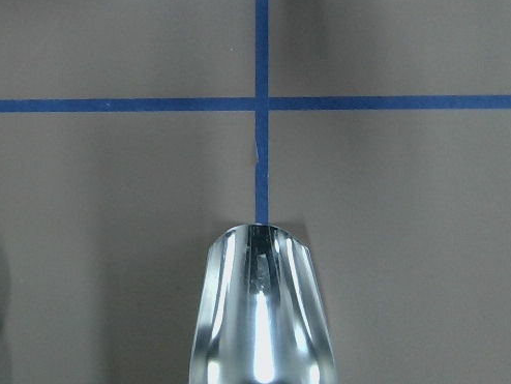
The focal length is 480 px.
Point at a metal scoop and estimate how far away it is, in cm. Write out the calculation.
Pixel: (254, 291)
Endpoints: (201, 304), (322, 304)
Size in pixels = 322 - 201 = 121 px
Physical size ~ 8.7 cm
Distance from the camera = focal length * physical size / size in pixels = 480 * 8.7 / 121 = 34.5 cm
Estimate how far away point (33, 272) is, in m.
0.377
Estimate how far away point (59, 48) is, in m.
0.381
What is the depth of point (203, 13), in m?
0.371
